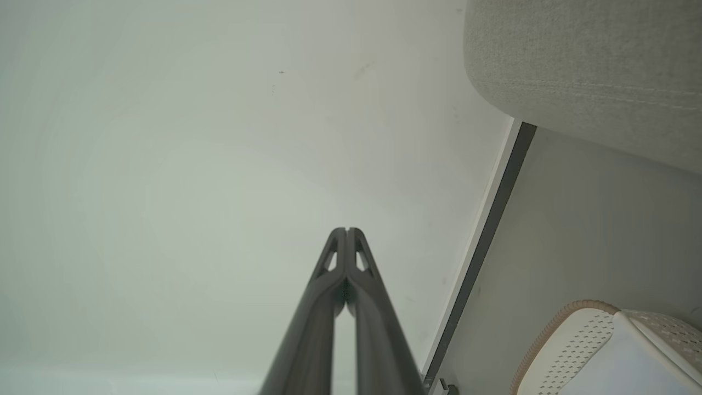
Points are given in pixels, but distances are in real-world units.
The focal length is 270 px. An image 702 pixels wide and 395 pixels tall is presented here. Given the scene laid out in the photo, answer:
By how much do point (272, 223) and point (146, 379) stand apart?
2.692 ft

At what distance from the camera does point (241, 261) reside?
742 millimetres

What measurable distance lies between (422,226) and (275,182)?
15.69 inches

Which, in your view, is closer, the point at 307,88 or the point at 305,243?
the point at 307,88

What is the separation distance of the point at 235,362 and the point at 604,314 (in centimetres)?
101.0

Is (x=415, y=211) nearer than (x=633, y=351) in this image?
No

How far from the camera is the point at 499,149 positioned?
0.639 meters

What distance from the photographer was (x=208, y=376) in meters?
0.944

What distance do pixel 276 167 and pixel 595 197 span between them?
0.656 m

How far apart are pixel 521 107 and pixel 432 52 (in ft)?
1.140

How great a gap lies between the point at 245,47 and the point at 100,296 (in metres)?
0.822

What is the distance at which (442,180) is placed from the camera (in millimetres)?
666

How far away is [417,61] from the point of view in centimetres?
54.6

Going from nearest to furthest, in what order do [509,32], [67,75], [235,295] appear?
1. [509,32]
2. [67,75]
3. [235,295]

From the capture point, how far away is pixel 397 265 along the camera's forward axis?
771 mm

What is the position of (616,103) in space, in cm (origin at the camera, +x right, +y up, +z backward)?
(17.7, 7.6, -16.6)

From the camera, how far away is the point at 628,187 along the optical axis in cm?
42.3

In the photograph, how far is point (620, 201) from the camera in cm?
43.6

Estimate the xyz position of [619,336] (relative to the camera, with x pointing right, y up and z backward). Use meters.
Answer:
(0.389, -0.169, -0.361)

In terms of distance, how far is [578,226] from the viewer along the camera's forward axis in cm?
51.1

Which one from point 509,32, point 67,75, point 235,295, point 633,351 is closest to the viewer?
point 509,32

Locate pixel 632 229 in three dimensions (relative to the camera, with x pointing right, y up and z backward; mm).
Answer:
(465, -17, -414)

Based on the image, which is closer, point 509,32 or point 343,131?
point 509,32
